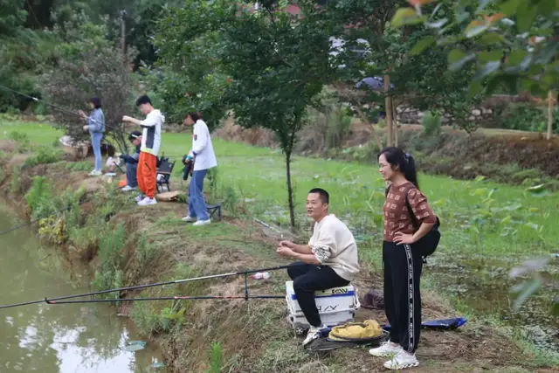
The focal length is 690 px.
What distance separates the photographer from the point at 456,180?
53.5 feet

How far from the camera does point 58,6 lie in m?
31.4

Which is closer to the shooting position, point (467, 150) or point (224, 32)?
point (224, 32)

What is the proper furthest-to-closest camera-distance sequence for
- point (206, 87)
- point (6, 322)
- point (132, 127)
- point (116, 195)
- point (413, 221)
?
point (132, 127) → point (116, 195) → point (206, 87) → point (6, 322) → point (413, 221)

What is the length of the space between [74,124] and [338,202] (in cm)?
571

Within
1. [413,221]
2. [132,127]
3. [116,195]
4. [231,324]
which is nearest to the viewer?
[413,221]

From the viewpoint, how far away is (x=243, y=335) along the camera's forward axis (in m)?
5.79

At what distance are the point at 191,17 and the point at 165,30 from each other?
2.38 ft

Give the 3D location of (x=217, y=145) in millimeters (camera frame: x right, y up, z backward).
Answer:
(-2163, 1422, -24062)

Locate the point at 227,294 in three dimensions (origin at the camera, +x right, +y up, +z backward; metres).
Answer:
(-0.49, -1.01, -6.50)

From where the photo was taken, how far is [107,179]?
12047 millimetres

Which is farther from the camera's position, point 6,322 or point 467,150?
point 467,150

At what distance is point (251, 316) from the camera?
19.2ft

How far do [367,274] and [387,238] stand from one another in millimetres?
2561

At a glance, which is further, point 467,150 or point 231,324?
point 467,150

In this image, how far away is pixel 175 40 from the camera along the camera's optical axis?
9055 mm

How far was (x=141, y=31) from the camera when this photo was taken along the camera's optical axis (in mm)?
32156

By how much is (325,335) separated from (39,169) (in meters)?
10.6

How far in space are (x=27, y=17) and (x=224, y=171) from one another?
19478mm

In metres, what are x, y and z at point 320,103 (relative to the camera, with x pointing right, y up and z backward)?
(0.59, 1.21, -10.12)

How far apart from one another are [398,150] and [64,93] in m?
11.0

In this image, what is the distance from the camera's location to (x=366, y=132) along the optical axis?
2114 centimetres

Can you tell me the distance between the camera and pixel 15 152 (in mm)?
16344
